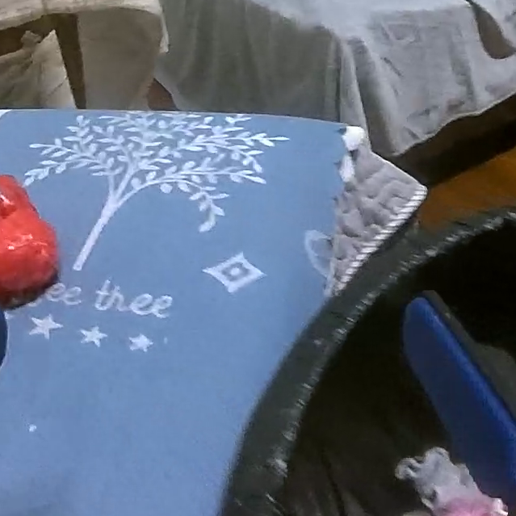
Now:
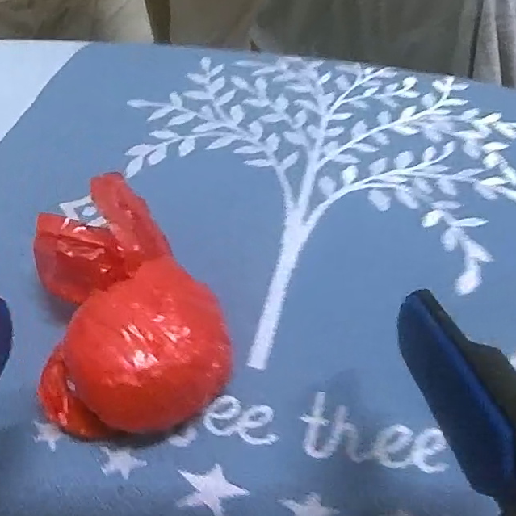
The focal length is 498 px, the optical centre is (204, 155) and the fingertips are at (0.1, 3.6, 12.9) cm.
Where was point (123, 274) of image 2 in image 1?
[5, 216]
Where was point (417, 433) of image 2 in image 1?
[156, 297]
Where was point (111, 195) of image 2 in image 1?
[3, 183]
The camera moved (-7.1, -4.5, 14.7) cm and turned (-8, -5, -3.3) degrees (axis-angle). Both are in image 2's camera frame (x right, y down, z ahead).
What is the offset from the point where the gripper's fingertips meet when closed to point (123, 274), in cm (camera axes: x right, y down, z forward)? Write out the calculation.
In image 1: (5, 216)
Lens distortion: significant, but it mostly cancels in the depth
With the camera's turn undone = (5, 216) rotated by (8, 5, 3.3) degrees = (54, 135)
Disparity in y = 135 - 274 = -139 px
Pixels from centre = 135 - 155 = -20 px
Depth = (focal length × move down - pixels from centre × move ahead) / disparity = (498 × (-4.5) - (-20) × 14.7) / (-139) = (-2241 - (-294)) / (-139) = -1947 / (-139) = 14.0 cm
Right of the camera ≈ -2.4 cm
Down from the camera ≈ 3.5 cm
From the fingertips = (right, down, depth) - fingertips = (-2.4, 3.5, 14.0) - (0.1, 3.6, 12.9) = (-2.5, -0.1, 1.1) cm
Between the fingers? maybe
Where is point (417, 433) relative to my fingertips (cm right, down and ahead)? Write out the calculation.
In image 1: (156, 297)
Lens distortion: too large to triangulate
Depth ≈ 12.4 cm
Right of the camera ≈ 6.5 cm
Down from the camera ≈ 8.5 cm
From the fingertips = (right, down, depth) - fingertips = (6.5, 8.5, 12.4) - (0.1, 3.6, 12.9) = (6.4, 4.9, -0.5) cm
Between the fingers? no
